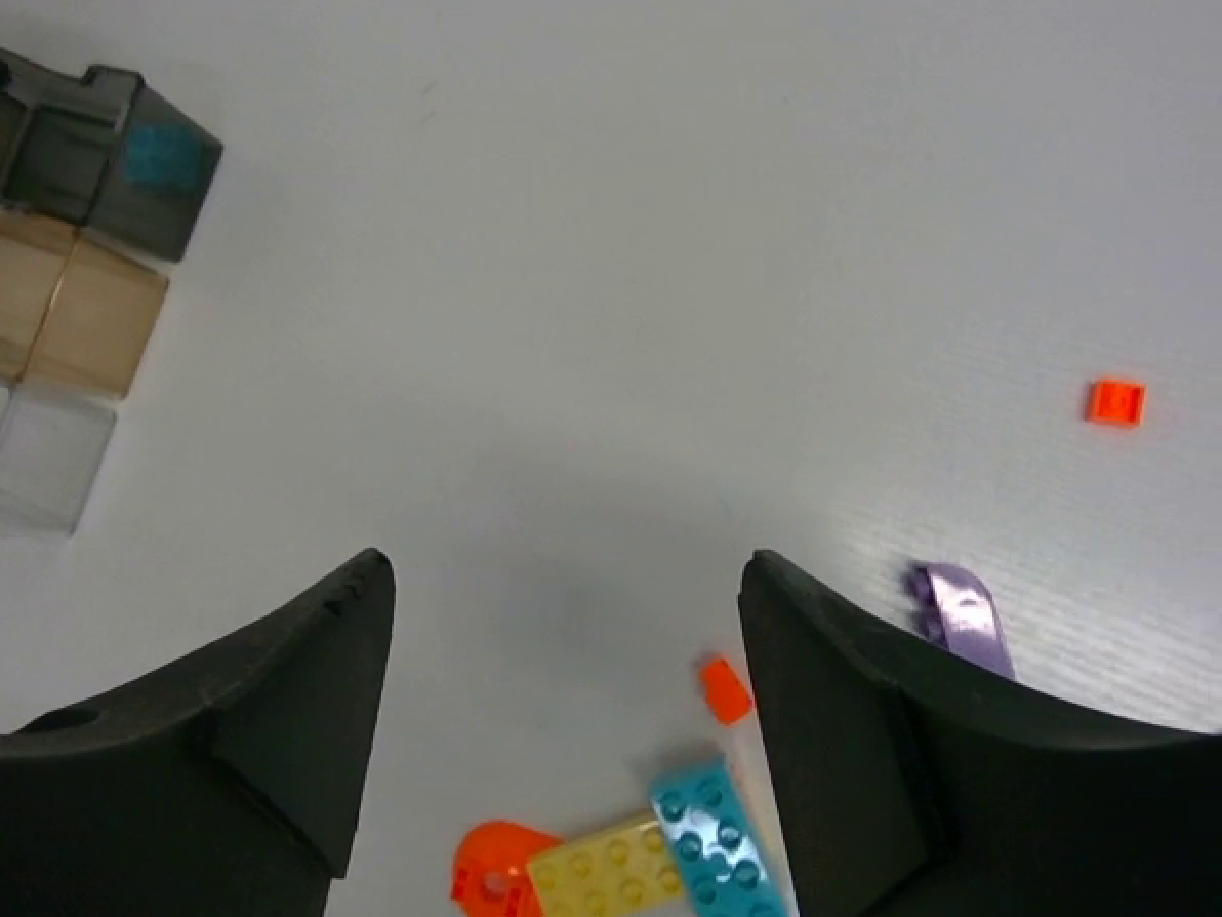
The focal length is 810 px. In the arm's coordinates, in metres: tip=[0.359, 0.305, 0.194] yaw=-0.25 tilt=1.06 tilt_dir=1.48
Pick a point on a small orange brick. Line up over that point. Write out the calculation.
Small orange brick: at (1114, 396)
Spot straight below the gripper: (705, 585)
Gap right in the image ~ 0.158 m
Gap up in the image ~ 0.067 m
Image right, in the arm's axes = (cos(yaw), sin(yaw)) = (cos(-0.25), sin(-0.25)) = (0.969, -0.247)
Image up, in the arm's axes = (-sin(yaw), cos(yaw)) = (0.247, 0.969)
Move = gap right * image right + gap up * image up = 0.158 * (0.969, -0.247) + 0.067 * (0.247, 0.969) = (0.170, 0.026) m
Goal = tip + move = (0.359, 0.305) + (0.170, 0.026) = (0.529, 0.331) m
Distance to move = sqrt(0.170**2 + 0.026**2) = 0.172 m
Lined up to begin with (within 0.02 m)? 0.172 >= 0.02, so no
